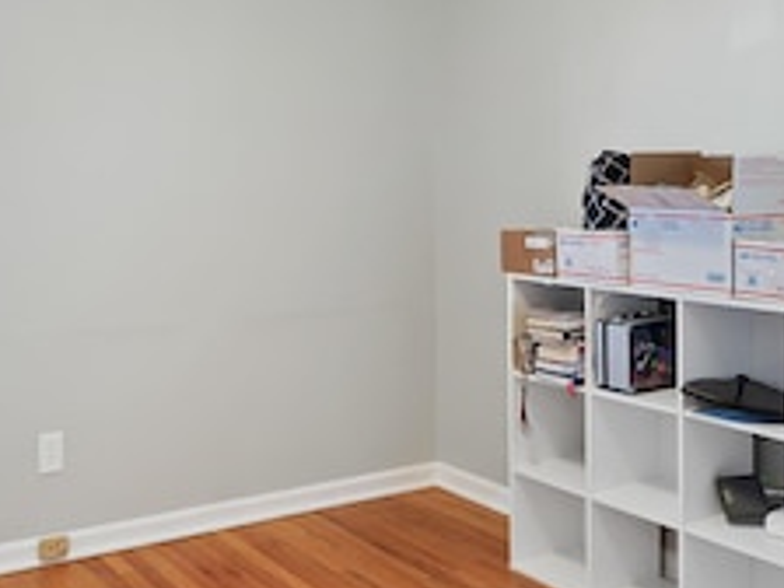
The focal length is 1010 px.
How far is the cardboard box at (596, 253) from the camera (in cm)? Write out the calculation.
Endpoints: (555, 256), (629, 256)
Physical size ≈ 22.3 cm
Apparent size = 629 - 555 = 74 px
Depth = focal length * physical size / apparent size = 1010 * 22.3 / 74 = 304.4 cm
